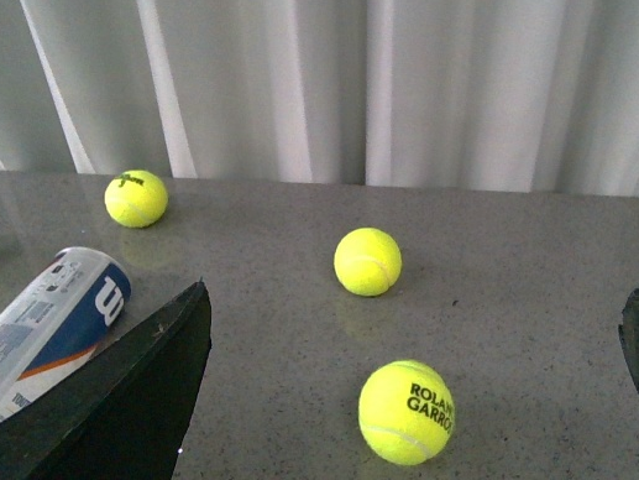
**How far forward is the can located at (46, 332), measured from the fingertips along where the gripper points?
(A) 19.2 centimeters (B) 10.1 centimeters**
A

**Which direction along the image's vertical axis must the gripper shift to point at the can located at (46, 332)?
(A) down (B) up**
A

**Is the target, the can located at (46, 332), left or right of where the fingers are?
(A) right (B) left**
B

